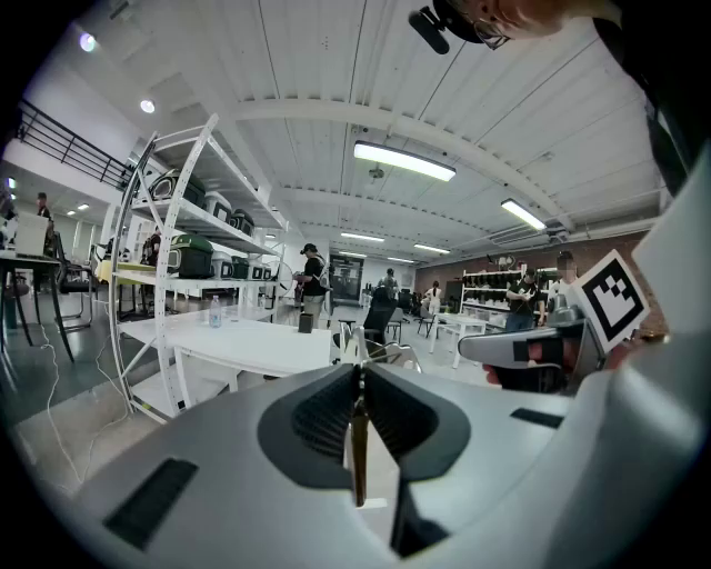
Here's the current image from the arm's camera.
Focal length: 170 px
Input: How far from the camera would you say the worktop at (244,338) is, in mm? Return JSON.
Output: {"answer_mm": 782}
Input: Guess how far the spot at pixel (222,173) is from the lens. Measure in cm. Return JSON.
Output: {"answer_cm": 89.5}
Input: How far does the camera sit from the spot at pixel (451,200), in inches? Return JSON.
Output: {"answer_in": 100.9}
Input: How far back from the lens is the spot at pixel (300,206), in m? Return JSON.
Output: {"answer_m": 3.512}
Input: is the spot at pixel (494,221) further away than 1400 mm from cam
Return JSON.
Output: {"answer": true}
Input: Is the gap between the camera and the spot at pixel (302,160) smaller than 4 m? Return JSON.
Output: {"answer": true}
